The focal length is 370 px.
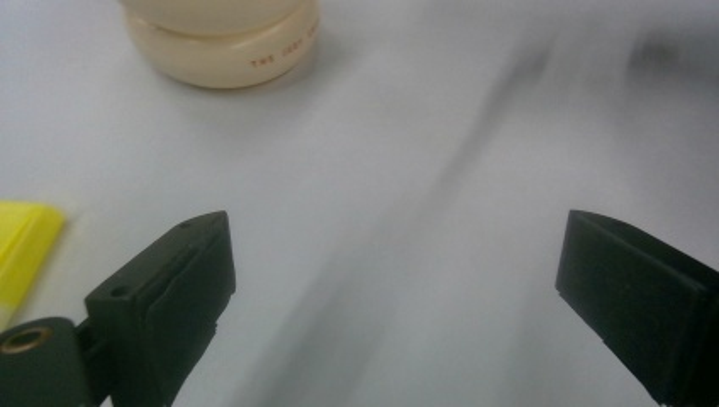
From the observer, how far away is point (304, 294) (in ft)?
0.491

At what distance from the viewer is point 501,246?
169mm

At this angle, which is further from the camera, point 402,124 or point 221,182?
point 402,124

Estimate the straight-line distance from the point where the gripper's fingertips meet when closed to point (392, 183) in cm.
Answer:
6.9

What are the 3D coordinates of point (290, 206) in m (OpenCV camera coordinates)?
(-0.032, 0.001, 0.169)

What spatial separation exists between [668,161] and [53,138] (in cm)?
32.1

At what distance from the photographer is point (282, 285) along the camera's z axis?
0.151 m

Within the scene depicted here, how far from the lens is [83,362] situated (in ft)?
0.174

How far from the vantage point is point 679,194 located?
194mm

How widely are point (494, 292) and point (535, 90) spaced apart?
13.5cm

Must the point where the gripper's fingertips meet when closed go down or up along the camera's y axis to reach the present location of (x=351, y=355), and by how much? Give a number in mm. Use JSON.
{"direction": "down", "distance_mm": 50}

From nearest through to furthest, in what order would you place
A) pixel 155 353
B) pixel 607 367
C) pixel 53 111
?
1. pixel 155 353
2. pixel 607 367
3. pixel 53 111

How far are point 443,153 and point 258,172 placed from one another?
9.4cm

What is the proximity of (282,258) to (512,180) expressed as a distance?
0.121 metres

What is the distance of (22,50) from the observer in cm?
20.1

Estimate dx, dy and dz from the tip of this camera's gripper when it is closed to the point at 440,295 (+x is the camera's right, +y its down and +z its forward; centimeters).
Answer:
(2.4, 3.1, 4.1)

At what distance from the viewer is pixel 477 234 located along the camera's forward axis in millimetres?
170

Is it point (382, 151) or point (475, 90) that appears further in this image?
point (475, 90)

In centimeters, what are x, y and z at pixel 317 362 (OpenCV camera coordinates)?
(-1.6, 5.9, 13.8)

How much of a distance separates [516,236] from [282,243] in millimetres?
108

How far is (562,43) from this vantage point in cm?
24.9

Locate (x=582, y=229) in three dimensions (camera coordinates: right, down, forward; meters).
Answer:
(0.051, 0.006, 0.084)

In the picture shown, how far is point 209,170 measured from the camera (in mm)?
174

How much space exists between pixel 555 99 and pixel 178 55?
0.690 ft

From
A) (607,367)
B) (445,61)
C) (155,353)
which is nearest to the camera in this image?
(155,353)

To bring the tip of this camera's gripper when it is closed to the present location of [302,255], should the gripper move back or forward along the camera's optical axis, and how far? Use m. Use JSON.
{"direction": "forward", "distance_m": 0.044}

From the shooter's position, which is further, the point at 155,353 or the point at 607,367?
the point at 607,367
